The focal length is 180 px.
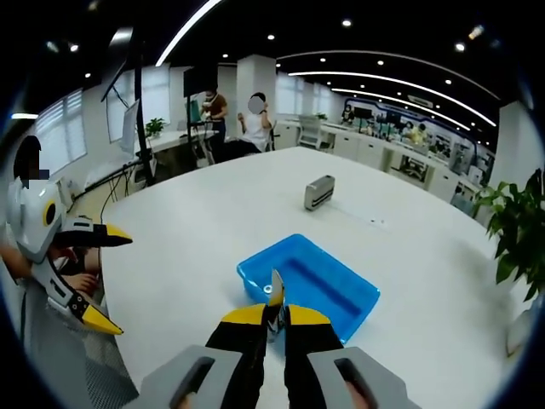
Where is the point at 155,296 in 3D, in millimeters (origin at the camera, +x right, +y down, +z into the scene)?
(-193, 129, 224)

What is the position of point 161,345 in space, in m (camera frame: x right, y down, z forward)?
(-0.153, 0.174, 0.160)

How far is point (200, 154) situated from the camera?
2071 millimetres

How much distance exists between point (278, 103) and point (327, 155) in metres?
4.375

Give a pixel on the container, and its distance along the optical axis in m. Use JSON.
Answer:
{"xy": [340, 295], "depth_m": 0.243}

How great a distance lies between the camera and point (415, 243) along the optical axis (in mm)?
352

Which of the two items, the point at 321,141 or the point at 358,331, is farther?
the point at 321,141

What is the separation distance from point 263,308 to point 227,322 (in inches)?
0.94

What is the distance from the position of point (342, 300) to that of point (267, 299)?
121 mm

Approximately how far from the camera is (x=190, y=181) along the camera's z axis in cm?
60.4

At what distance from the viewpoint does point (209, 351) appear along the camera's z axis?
50mm

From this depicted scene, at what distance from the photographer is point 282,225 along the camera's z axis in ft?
1.317

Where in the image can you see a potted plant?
[511,231]

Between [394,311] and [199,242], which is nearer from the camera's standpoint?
[394,311]

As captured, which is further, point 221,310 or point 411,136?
point 411,136

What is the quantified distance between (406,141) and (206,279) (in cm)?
495.7

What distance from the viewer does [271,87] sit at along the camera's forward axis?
304.9cm

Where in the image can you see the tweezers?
(276, 295)

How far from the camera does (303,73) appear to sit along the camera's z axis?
3.776m

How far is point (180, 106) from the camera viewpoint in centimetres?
315.5
